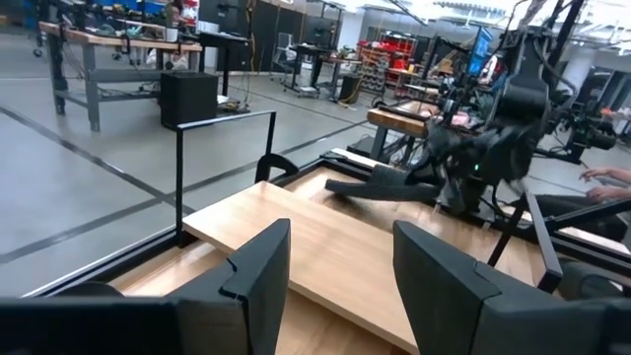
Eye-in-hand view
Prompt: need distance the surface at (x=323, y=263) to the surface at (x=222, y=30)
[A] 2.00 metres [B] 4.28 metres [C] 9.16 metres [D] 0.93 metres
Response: [B]

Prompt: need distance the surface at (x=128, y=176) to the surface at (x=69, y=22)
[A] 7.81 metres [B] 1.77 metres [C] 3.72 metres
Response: [B]

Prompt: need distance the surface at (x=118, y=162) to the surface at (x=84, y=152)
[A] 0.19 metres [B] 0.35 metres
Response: [B]

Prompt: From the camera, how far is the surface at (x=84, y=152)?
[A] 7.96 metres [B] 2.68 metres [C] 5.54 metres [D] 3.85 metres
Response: [B]

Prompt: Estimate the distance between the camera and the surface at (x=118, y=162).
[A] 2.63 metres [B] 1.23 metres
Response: [A]

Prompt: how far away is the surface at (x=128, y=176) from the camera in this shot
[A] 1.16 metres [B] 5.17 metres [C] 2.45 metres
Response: [C]

